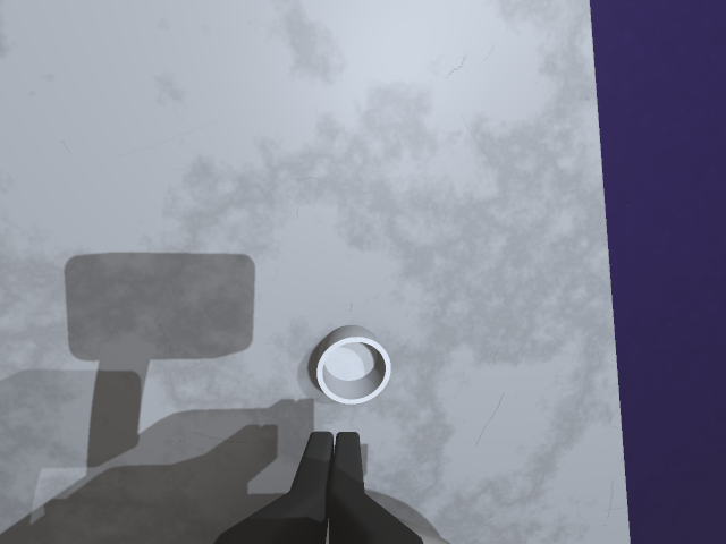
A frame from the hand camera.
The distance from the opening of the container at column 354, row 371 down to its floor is 1.4 centimeters.
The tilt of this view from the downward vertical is 17 degrees.
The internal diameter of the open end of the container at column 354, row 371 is 2.7 centimeters.
